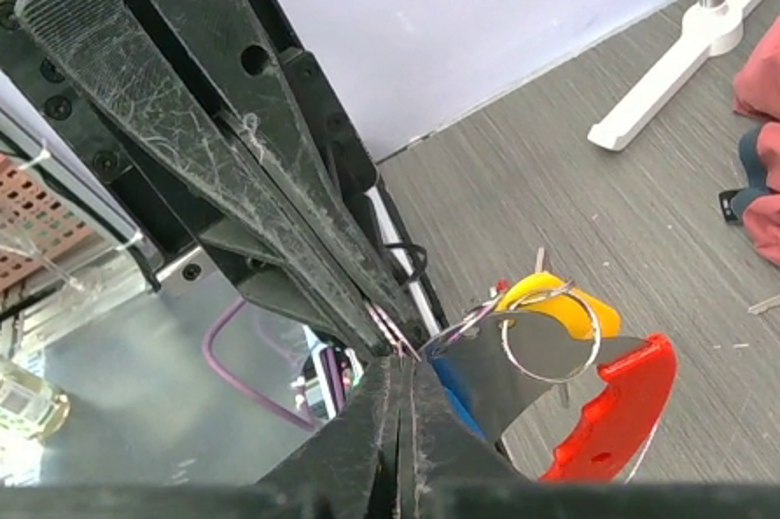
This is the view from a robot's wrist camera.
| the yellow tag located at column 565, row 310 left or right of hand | Right |
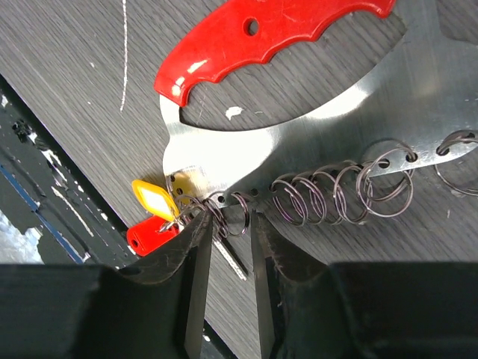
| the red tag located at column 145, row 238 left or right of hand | Left |
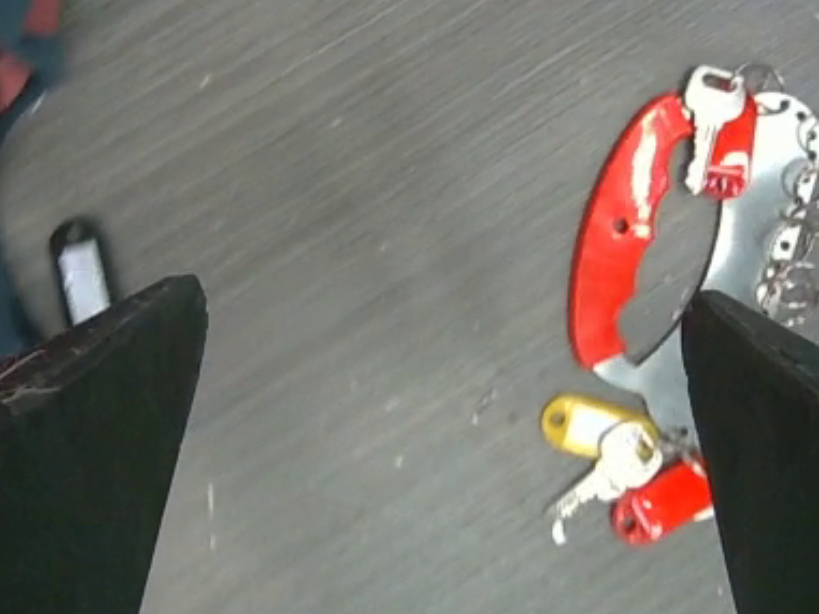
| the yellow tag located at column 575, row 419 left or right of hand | Right |
